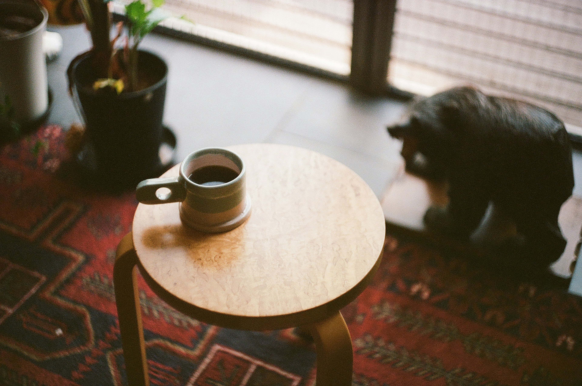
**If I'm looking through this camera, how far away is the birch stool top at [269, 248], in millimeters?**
Estimated at 1124 mm.

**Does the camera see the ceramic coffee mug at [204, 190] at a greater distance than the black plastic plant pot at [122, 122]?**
nope

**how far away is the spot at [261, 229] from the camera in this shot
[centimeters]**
Depth: 114.7 cm.

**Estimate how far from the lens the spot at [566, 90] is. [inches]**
67.7 in or so.

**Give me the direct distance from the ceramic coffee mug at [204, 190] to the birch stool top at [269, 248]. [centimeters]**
About 12.0 cm.

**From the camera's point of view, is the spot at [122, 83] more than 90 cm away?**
yep

